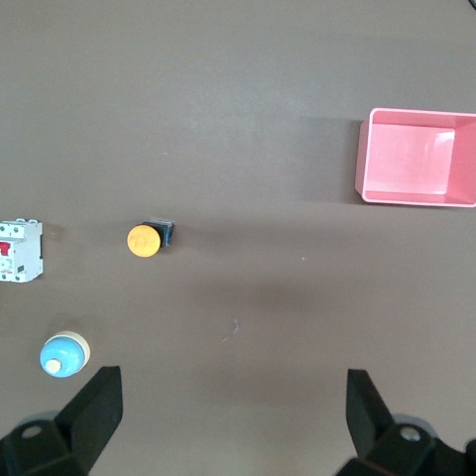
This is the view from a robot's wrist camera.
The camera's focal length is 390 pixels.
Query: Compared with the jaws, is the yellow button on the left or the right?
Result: left
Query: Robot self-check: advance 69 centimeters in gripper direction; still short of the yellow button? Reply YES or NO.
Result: NO
